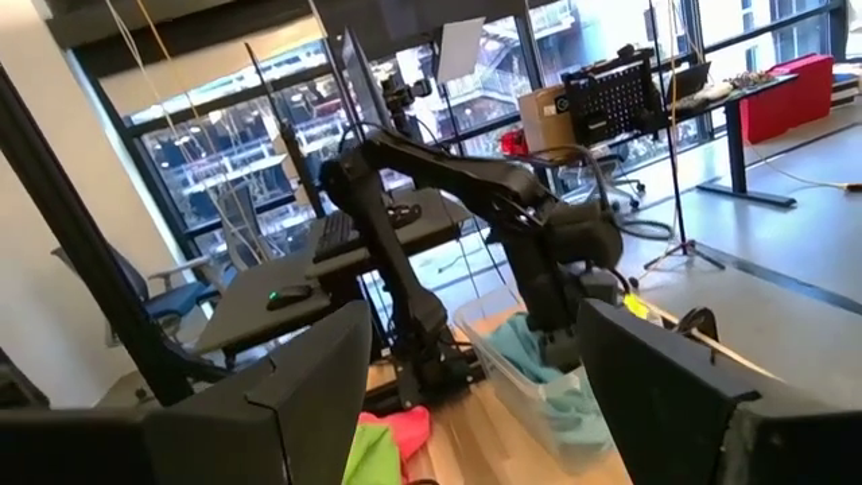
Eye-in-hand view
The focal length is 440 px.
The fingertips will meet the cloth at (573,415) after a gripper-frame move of 5.5 in right, 11.9 in down and 11.7 in forward.
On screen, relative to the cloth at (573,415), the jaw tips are higher.
